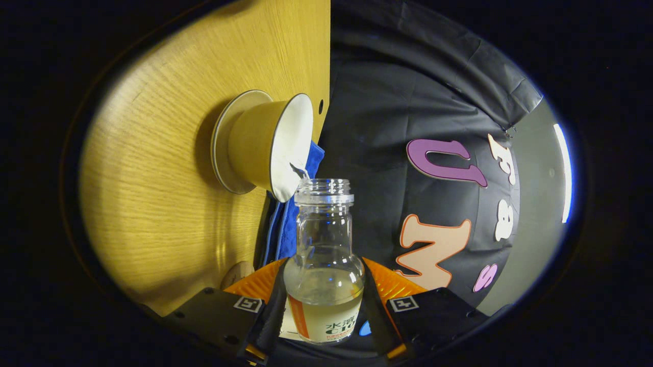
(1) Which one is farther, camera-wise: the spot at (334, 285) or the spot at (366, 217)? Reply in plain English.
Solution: The farther one is the spot at (366, 217).
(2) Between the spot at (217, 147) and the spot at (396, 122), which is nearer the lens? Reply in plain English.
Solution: That would be the spot at (217, 147).
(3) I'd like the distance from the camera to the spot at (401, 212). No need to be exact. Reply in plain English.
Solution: 48 cm.
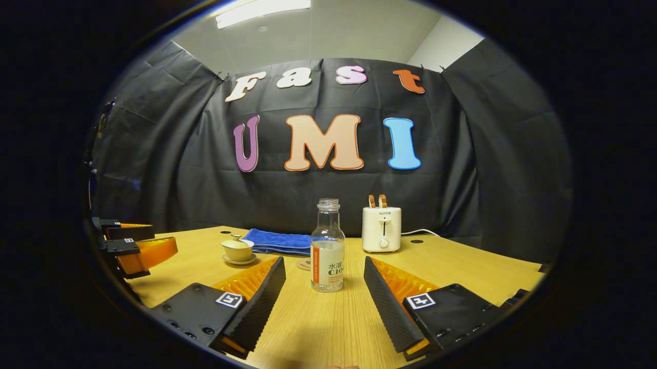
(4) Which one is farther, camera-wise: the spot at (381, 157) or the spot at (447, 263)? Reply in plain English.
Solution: The farther one is the spot at (381, 157).
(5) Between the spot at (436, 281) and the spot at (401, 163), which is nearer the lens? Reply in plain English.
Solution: That would be the spot at (436, 281).
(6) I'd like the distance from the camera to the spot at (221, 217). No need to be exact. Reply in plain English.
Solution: 79 cm.
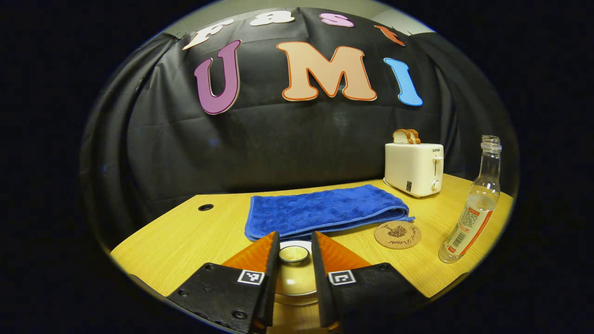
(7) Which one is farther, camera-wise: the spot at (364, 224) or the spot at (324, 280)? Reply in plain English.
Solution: The farther one is the spot at (364, 224).
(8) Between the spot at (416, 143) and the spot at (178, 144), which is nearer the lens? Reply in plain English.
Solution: That would be the spot at (416, 143).
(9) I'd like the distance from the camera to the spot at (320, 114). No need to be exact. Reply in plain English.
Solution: 46 cm.
